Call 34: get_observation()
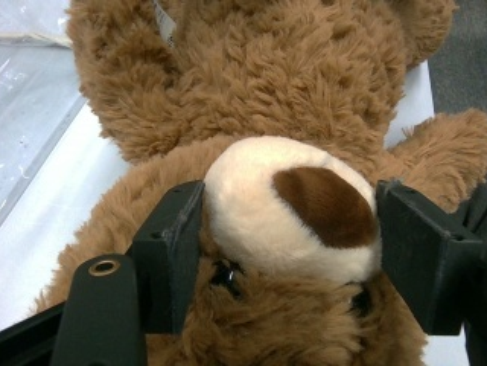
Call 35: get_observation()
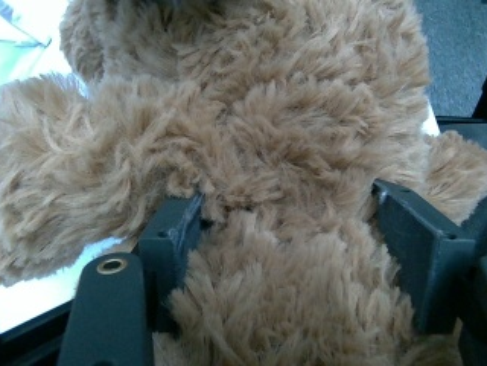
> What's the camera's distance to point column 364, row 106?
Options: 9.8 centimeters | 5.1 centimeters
9.8 centimeters
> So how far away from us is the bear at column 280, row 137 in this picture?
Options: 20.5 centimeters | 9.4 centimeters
9.4 centimeters
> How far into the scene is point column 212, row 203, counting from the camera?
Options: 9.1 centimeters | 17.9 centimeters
9.1 centimeters
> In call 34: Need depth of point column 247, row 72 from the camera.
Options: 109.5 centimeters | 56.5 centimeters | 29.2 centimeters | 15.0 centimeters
15.0 centimeters
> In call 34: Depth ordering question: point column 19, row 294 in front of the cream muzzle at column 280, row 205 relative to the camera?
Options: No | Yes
No
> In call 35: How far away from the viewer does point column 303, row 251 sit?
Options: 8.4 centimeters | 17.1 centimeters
8.4 centimeters
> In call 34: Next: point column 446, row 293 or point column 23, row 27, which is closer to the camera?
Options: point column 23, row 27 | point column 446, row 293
point column 446, row 293
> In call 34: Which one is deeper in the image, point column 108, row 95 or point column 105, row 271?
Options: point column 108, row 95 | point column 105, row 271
point column 108, row 95
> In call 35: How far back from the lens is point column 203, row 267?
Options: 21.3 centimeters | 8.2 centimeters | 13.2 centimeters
8.2 centimeters
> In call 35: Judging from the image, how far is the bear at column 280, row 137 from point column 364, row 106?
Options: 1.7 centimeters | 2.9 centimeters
2.9 centimeters
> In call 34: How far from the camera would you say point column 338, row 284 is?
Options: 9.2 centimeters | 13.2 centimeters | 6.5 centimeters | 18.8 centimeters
9.2 centimeters
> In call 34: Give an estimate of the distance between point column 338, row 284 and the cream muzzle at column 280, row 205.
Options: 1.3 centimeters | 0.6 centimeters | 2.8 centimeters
2.8 centimeters
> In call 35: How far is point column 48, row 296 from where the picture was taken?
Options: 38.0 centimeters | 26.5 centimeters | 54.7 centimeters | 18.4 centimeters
18.4 centimeters
